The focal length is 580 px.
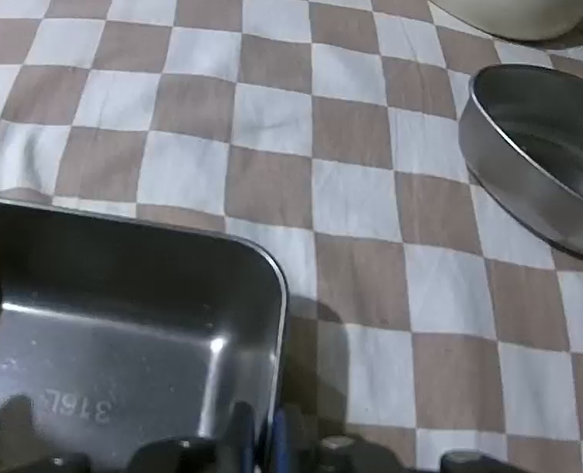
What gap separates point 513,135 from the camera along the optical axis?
285 mm

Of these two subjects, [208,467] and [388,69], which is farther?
[388,69]

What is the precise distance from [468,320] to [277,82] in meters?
0.15

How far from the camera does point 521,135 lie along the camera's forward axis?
28.6cm

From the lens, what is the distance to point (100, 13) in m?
0.31

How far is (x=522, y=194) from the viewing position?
25.0 cm

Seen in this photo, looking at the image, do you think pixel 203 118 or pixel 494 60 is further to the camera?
pixel 494 60

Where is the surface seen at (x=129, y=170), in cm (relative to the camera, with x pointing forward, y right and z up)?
(25.5, -7.3, 3.1)

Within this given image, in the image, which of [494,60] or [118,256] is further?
[494,60]

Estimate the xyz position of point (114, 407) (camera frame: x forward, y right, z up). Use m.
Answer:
(0.182, -0.060, -0.057)

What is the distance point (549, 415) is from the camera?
0.728 feet

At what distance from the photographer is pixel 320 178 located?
26.6 cm

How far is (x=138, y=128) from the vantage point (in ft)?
0.88

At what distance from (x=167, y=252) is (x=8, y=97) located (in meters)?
0.16

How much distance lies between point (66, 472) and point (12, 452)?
11.8 centimetres

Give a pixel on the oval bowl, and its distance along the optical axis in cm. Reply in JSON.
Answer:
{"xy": [573, 159], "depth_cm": 29.0}

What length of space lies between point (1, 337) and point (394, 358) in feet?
0.50

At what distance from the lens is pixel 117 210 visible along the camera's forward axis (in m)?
0.24
